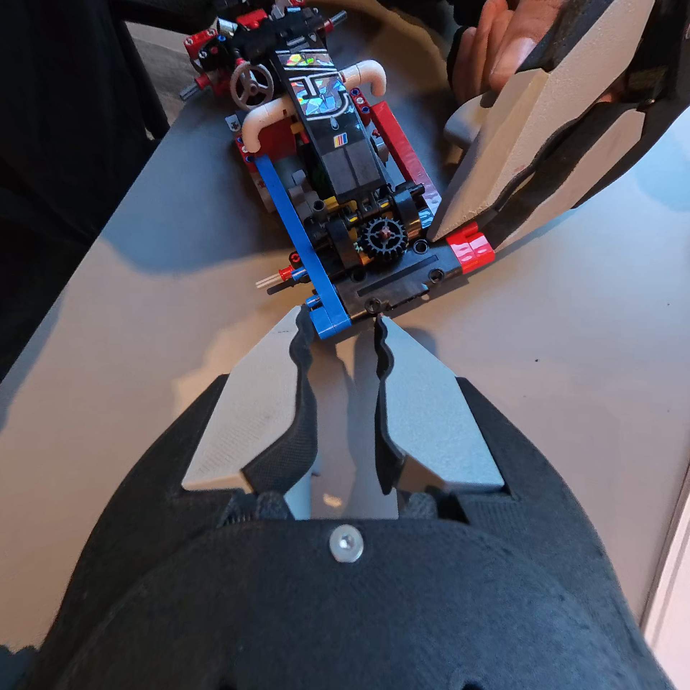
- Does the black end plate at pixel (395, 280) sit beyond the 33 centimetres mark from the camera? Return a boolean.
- False
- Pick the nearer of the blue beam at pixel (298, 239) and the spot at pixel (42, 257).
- The blue beam at pixel (298, 239).
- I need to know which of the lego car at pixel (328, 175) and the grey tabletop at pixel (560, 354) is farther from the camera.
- The grey tabletop.
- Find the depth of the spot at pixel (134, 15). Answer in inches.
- 10.4 inches.
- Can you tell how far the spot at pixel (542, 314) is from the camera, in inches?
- 6.8 inches.
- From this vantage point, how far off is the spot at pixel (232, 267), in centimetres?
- 19.1 centimetres.
